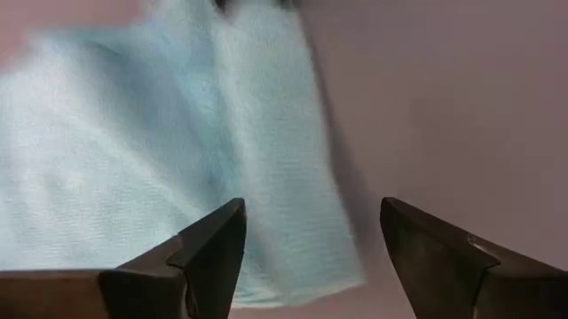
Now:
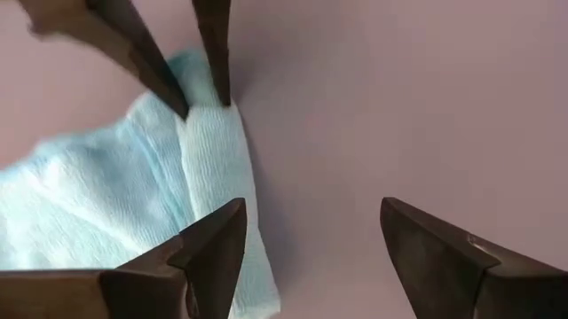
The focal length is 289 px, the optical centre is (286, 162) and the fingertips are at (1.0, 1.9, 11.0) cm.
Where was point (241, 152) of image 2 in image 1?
[303, 70]
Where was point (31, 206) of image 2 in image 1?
[36, 117]
